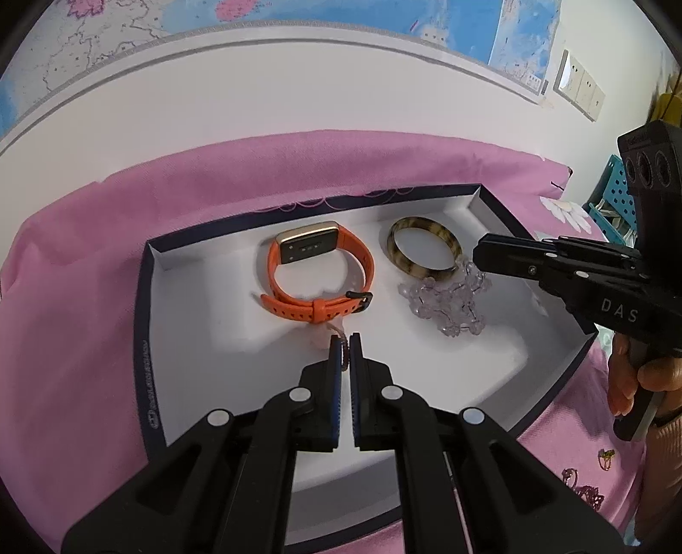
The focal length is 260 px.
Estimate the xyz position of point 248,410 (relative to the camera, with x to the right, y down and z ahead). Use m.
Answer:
(-0.048, 0.069, 0.118)

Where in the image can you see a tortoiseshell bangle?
(422, 249)

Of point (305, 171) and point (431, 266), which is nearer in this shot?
point (431, 266)

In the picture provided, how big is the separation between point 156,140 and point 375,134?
220mm

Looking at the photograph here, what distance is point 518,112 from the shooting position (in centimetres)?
27.0

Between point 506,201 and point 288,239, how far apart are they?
0.860 ft

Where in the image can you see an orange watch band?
(320, 307)

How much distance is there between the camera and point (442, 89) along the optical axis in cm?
22.7

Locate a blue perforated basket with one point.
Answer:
[615, 200]

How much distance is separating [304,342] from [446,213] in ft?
0.59

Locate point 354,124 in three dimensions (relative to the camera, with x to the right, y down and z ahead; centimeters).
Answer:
(1.4, -15.7, 24.0)

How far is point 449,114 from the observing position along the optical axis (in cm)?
25.7

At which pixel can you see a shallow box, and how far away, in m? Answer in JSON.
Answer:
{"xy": [142, 341], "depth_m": 0.106}

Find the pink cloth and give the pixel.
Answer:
(63, 320)

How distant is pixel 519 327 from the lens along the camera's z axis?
6.63 inches

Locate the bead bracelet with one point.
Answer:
(448, 303)

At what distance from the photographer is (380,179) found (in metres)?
0.27

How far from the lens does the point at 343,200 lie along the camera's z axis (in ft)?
0.61

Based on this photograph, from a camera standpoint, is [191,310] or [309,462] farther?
[191,310]

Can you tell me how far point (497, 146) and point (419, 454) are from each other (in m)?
0.41

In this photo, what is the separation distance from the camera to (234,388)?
124 mm

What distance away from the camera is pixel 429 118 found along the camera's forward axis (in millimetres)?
257

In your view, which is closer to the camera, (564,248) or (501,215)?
(564,248)
